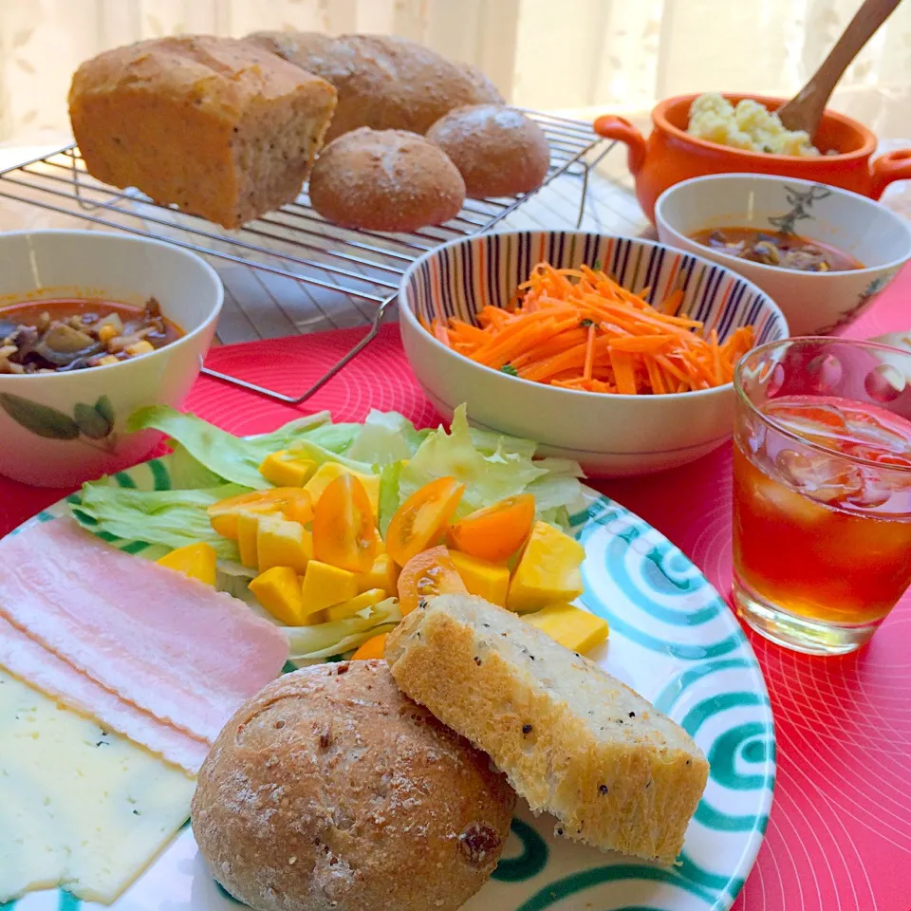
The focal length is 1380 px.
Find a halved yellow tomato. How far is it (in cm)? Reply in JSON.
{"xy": [260, 504], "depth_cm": 49.1}
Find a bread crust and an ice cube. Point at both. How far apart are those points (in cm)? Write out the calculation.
Bread crust: pixel (554, 724), depth ≈ 38.8 cm
Ice cube: pixel (818, 475), depth ≈ 45.2 cm
Offset in the image plane ≈ 11.5 cm
Depth offset = 45.2 - 38.8 = 6.4 cm
Distance = sqrt(offset in the image plane^2 + depth offset^2) = sqrt(11.5^2 + 6.4^2) = 13.2 cm
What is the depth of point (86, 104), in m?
0.663
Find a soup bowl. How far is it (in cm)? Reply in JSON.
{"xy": [564, 408], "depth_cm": 51.7}
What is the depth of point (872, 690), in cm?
47.2
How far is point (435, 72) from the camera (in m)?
0.775
